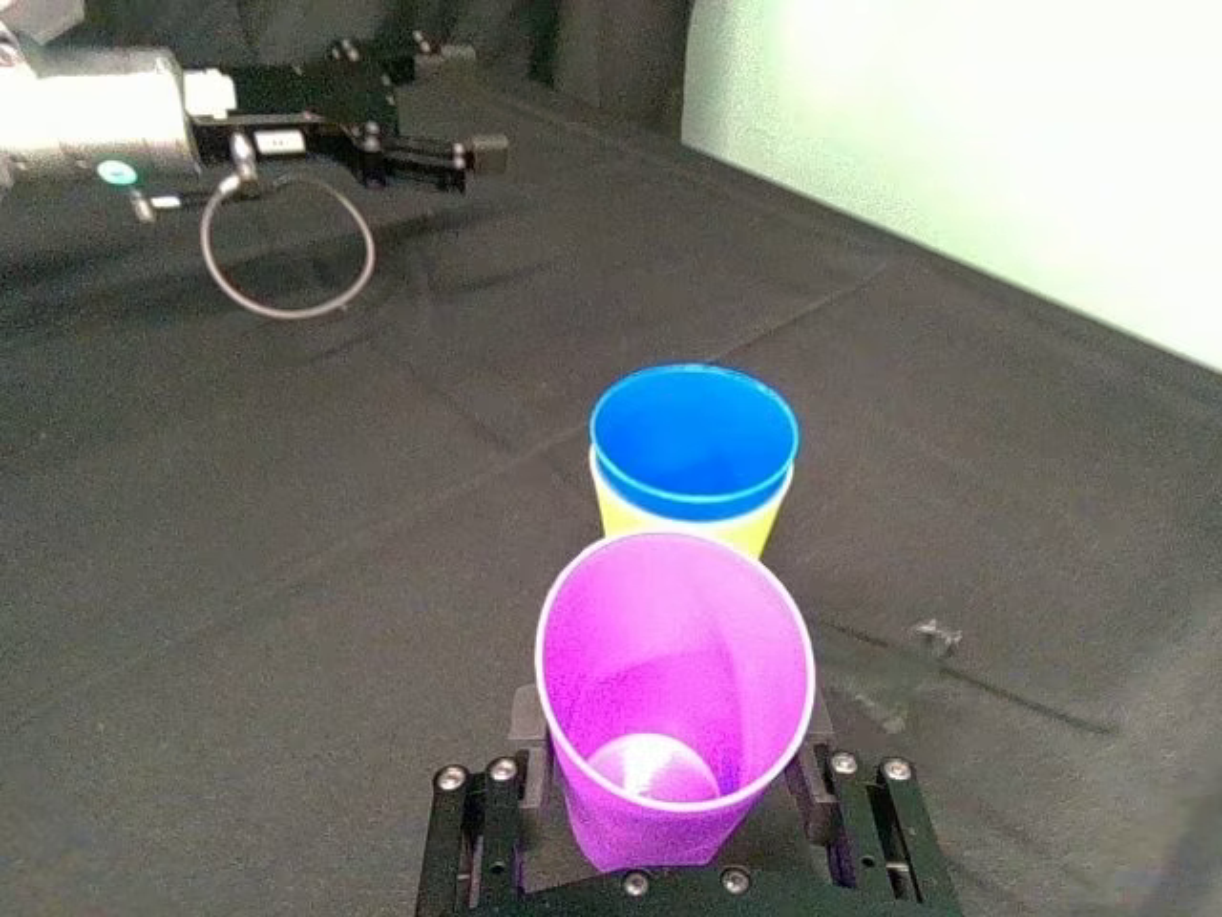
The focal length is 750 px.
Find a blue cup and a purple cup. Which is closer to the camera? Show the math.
Blue cup: pixel (694, 440), depth ~ 26.7 cm
Purple cup: pixel (673, 648), depth ~ 18.8 cm
Depths: 18.8 < 26.7
Closer: purple cup
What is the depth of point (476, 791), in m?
0.15
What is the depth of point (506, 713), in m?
0.26
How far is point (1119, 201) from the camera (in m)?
0.65
